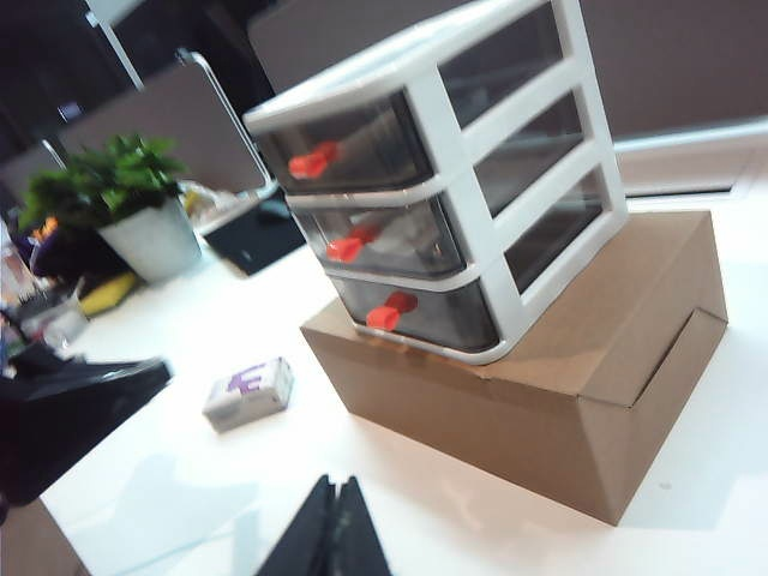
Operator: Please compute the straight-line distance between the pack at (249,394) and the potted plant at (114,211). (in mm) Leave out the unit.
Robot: 590
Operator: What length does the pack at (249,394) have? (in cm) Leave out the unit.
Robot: 8.8
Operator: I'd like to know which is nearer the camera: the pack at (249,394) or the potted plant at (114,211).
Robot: pack
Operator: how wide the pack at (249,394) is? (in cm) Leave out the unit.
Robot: 5.0
